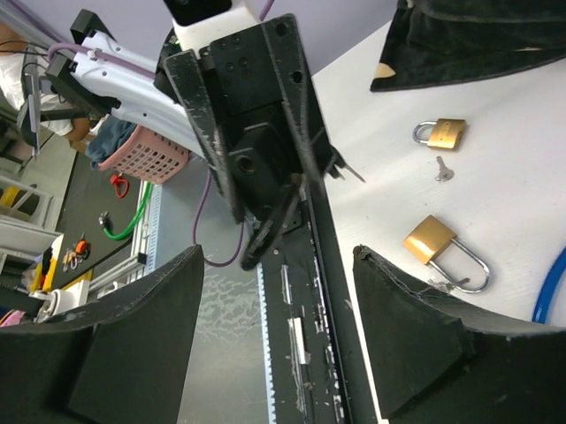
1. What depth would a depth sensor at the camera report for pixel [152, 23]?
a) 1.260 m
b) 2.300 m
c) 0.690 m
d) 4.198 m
c)
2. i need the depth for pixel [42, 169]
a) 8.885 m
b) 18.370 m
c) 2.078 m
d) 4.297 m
d)
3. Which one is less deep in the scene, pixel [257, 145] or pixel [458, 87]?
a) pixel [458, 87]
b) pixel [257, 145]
b)
